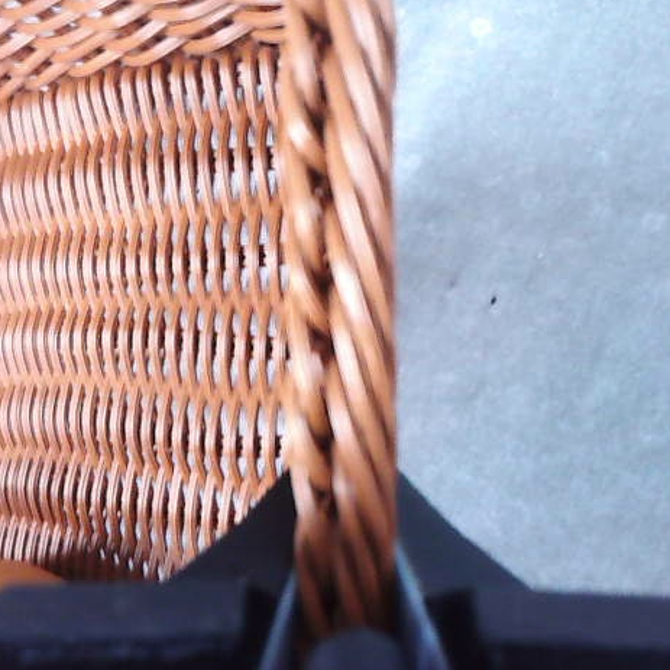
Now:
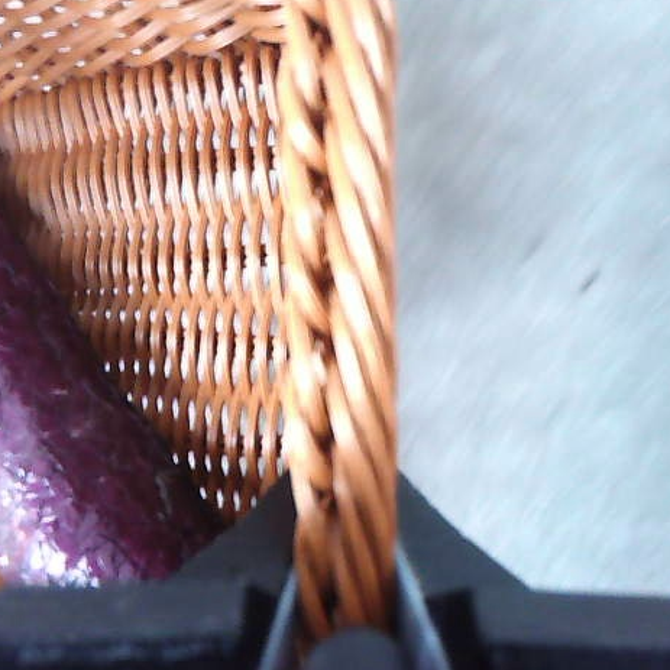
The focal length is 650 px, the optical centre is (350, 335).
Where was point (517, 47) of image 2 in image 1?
[436, 149]
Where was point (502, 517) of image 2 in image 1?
[444, 471]
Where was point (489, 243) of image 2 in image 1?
[424, 279]
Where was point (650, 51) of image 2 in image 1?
[524, 150]
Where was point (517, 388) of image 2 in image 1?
[449, 377]
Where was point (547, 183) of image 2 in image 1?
[462, 236]
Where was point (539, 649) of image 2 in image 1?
on the gripper
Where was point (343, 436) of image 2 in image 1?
moved
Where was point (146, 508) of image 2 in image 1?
moved
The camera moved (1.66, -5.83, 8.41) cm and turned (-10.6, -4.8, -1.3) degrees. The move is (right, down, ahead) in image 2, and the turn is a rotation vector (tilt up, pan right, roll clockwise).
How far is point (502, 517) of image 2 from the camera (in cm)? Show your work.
In image 1: (444, 471)
Lens distortion: small
Without the rotation = (444, 471) rotated by (10.6, 4.8, 1.3) degrees = (496, 353)
Parallax in y = 353 - 517 = -164 px
Pixels from centre = 353 - 335 = 18 px
Depth = (focal length * move down - pixels from centre * move ahead) / parallax = (650 * (-5.83) - 18 * 8.41) / (-164) = (-3789.5 - 151.38) / (-164) = -3940.88 / (-164) = 24.0 cm
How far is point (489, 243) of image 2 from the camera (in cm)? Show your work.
In image 1: (424, 279)
Lens distortion: small
Without the rotation = (424, 279) rotated by (10.6, 4.8, 1.3) degrees = (486, 155)
Parallax in y = 155 - 243 = -88 px
Pixels from centre = 155 - 335 = -180 px
Depth = (focal length * move down - pixels from centre * move ahead) / parallax = (650 * (-5.83) - (-180) * 8.41) / (-88) = (-3789.5 - (-1513.8)) / (-88) = -2275.7 / (-88) = 25.9 cm
